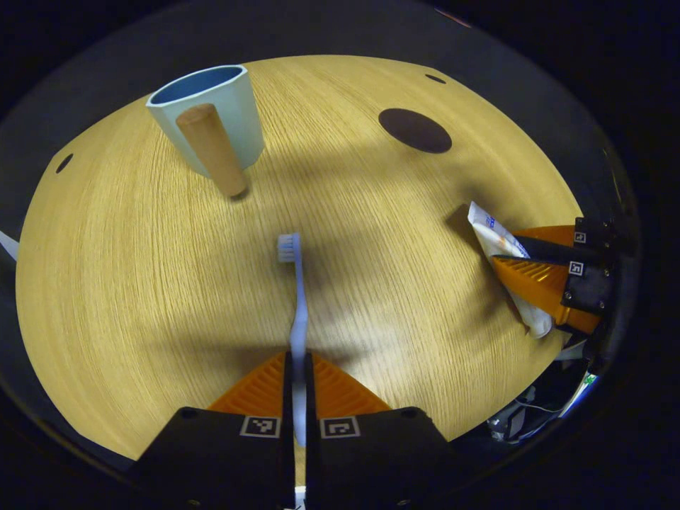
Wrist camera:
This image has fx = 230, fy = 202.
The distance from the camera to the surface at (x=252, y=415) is 5.6 cm.
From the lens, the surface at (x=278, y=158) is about 21.4 cm away.
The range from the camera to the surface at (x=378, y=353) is 16.8 cm.
